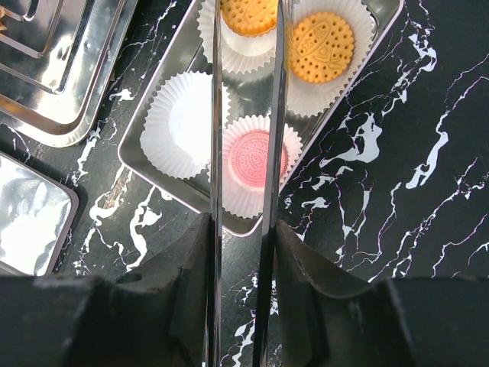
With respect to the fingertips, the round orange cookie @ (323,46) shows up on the right side of the frame.
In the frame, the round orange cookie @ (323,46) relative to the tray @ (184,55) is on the right.
